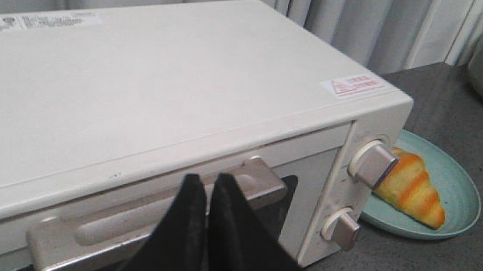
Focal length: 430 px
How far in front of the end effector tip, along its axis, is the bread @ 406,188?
That'd be 31.8 cm.
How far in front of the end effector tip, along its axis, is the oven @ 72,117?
That'd be 11.9 cm.
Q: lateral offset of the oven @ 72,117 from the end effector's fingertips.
7.3 cm left, roughly.
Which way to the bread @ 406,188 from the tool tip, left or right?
Hmm, right.
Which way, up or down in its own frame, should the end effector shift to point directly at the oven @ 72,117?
In the tool frame, the vertical direction toward the oven @ 72,117 is down.
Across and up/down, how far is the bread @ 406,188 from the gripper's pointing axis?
It's 22.5 cm right and 21.1 cm down in the gripper's frame.
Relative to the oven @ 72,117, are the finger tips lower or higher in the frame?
The finger tips are lower in the frame.
